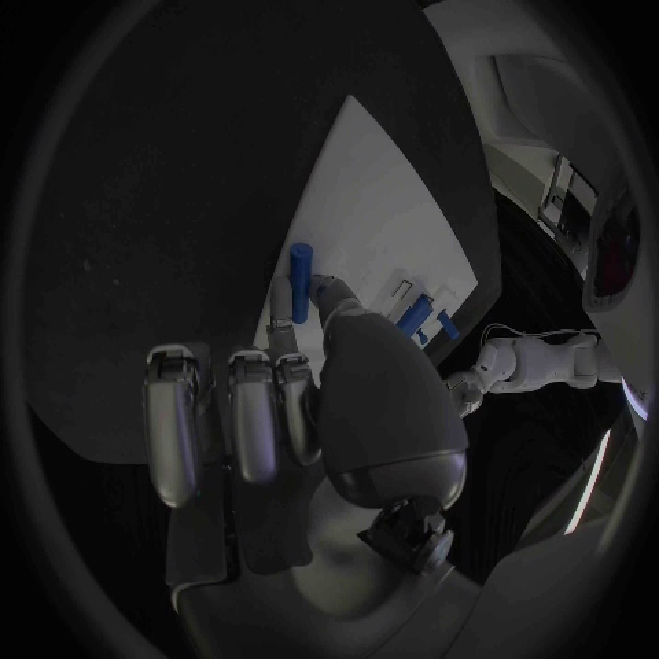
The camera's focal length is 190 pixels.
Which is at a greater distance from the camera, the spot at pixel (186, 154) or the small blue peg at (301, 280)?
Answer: the small blue peg at (301, 280)
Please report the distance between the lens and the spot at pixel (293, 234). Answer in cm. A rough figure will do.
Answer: 11 cm
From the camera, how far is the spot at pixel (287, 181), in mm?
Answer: 93 mm
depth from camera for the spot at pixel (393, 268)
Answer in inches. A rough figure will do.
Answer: 7 in
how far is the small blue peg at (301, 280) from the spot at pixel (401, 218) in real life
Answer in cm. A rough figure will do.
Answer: 10 cm
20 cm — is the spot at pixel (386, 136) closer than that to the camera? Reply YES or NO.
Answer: YES
